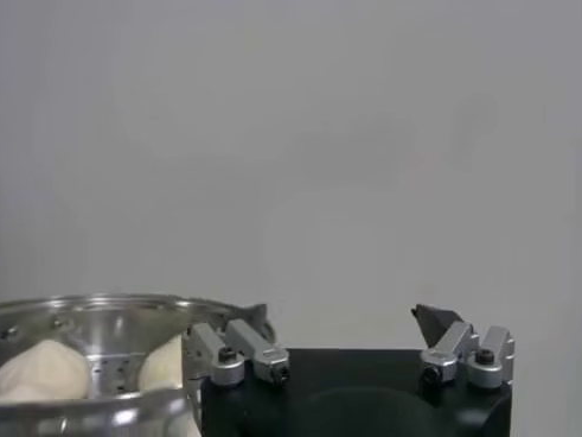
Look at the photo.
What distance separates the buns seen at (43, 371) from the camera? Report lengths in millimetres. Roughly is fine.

approximately 360 millimeters

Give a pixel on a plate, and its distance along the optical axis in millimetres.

plate not found

